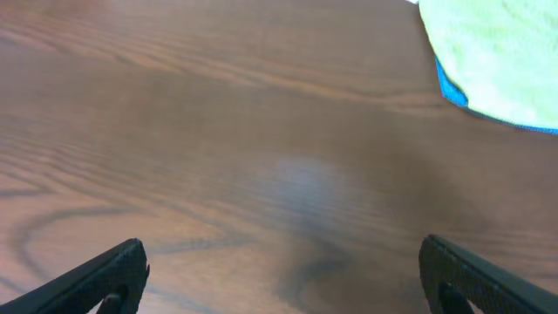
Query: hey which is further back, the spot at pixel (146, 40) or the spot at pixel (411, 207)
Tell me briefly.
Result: The spot at pixel (146, 40).
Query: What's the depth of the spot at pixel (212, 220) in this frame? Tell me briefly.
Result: 25.3 centimetres from the camera.
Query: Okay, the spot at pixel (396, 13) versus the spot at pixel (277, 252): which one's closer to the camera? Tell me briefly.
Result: the spot at pixel (277, 252)
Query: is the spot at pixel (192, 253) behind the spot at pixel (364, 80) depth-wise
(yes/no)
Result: no
